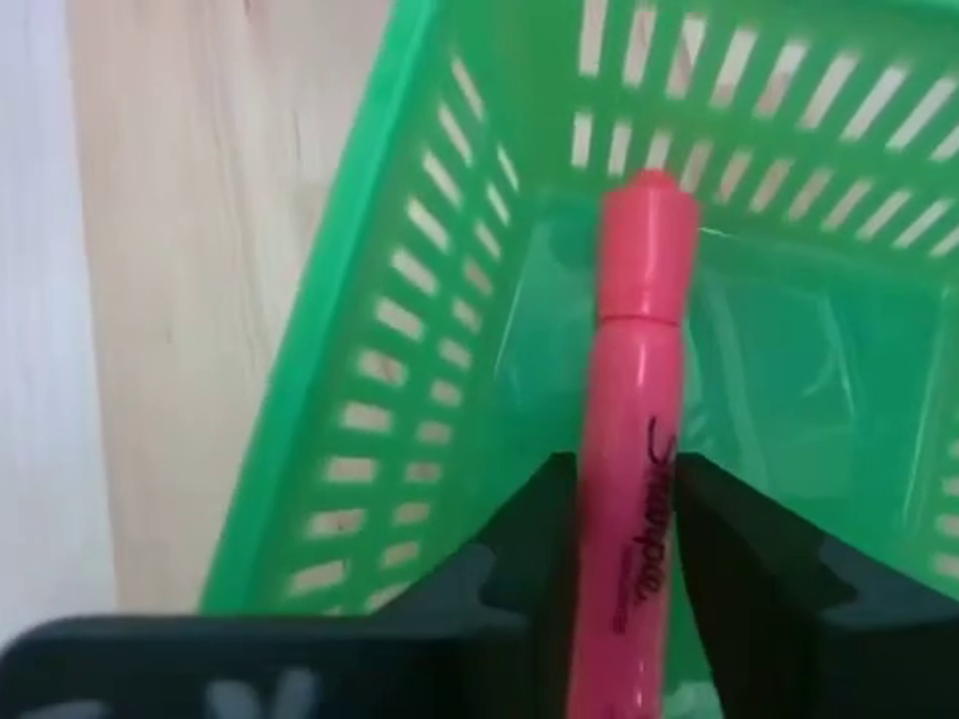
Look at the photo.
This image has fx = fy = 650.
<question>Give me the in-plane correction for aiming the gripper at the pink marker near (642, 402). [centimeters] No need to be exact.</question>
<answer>0 right, then 2 up</answer>
